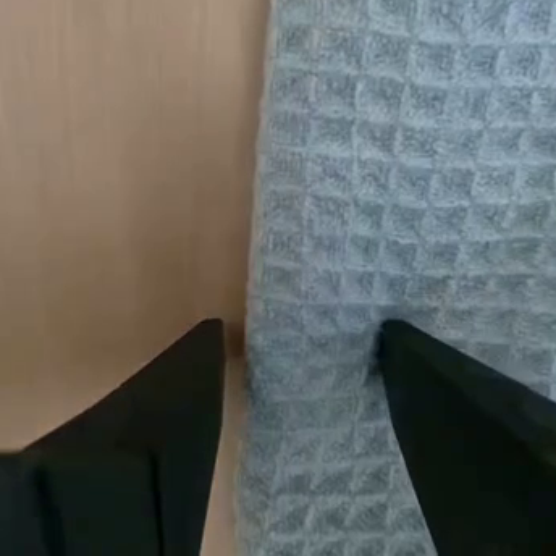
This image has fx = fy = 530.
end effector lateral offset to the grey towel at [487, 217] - Right: 3.7 cm
